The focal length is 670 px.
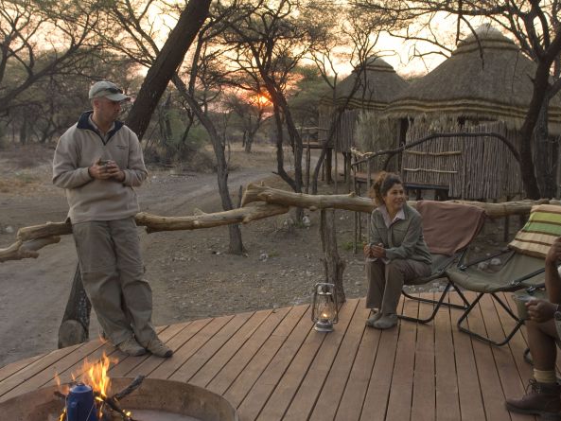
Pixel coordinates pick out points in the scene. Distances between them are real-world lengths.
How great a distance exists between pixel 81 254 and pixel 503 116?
42.6 ft

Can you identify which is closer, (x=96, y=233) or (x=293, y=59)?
(x=96, y=233)

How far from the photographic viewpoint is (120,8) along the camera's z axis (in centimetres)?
1366

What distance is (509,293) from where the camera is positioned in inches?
203

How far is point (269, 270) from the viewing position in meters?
12.3

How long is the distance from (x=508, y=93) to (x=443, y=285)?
6934 millimetres

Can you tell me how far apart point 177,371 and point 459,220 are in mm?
2281

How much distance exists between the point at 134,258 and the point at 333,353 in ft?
4.05

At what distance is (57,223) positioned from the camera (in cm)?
372

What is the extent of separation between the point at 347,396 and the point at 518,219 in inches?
533

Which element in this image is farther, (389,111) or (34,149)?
(34,149)

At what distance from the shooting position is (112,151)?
365 cm

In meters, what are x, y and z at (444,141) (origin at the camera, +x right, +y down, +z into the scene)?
(3.49, -1.47, 14.17)

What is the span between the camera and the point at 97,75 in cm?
1918

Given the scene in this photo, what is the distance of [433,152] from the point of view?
14338 mm

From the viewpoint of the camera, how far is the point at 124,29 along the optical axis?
14.9m

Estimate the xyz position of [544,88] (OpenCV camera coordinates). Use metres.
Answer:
(3.21, -1.48, 8.05)

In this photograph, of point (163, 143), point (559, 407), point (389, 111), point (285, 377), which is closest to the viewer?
point (559, 407)

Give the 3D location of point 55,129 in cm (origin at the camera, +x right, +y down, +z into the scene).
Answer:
(-1146, -414, 3416)

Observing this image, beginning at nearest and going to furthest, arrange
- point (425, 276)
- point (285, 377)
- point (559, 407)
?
point (559, 407)
point (285, 377)
point (425, 276)

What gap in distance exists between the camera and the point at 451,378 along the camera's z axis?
336cm

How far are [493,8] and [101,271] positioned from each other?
22.9ft

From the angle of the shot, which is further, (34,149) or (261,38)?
(34,149)
